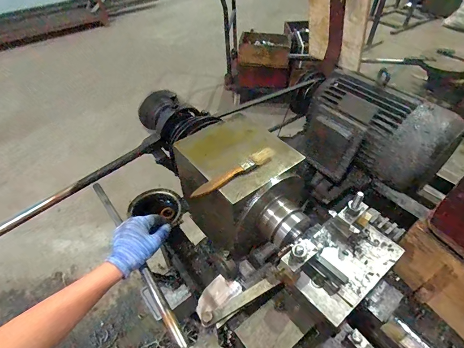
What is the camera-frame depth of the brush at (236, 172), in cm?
44.1
